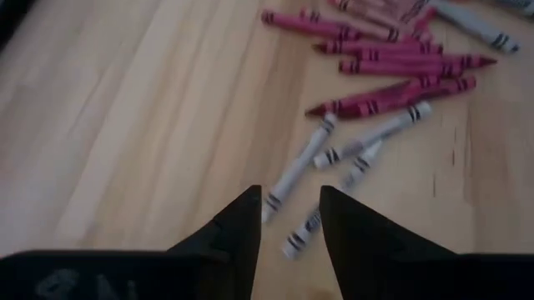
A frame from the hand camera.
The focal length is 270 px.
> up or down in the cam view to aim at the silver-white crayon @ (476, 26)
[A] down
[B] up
B
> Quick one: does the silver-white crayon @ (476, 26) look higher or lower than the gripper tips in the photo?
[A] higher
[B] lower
A
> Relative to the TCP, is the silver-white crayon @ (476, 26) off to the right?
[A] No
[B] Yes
B
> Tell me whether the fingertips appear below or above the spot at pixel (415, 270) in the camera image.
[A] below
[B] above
B
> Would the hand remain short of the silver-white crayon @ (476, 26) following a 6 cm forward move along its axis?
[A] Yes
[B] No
A
